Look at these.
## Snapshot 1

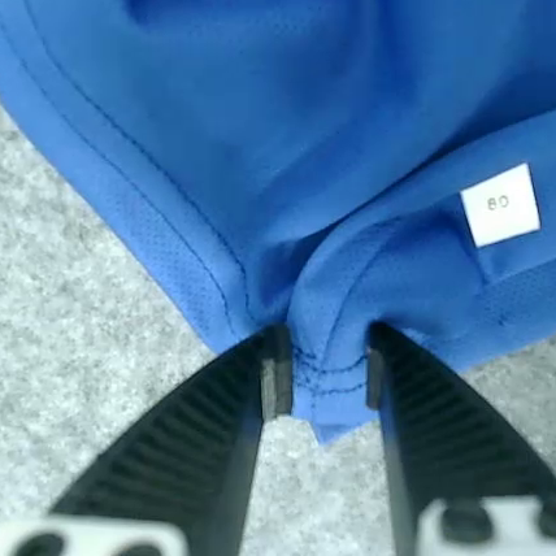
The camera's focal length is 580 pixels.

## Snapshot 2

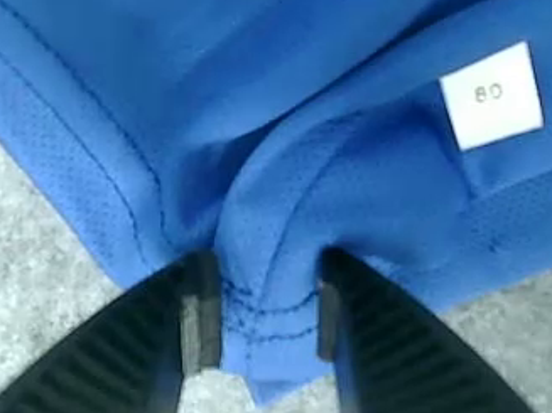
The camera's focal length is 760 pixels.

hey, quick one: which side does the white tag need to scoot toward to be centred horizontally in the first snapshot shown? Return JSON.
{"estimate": "left"}

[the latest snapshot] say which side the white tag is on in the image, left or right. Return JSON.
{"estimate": "right"}

